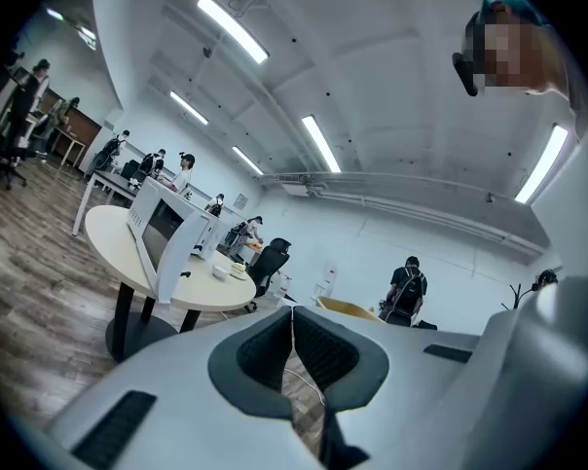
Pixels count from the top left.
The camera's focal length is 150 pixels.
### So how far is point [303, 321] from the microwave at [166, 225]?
approx. 0.44 m

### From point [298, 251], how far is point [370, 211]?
approx. 2.07 m

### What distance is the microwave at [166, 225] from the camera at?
approx. 0.33 m

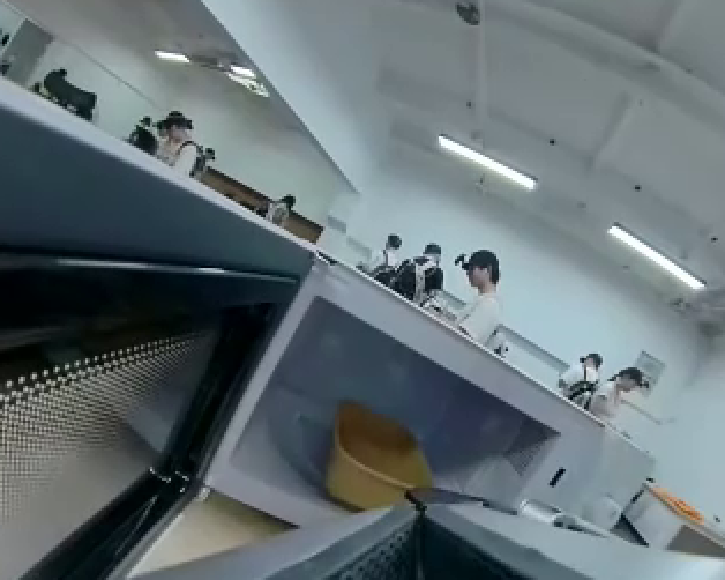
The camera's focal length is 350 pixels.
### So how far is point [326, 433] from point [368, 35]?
approx. 4.18 m

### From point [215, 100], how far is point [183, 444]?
approx. 5.82 m

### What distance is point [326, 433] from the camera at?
approx. 0.41 m

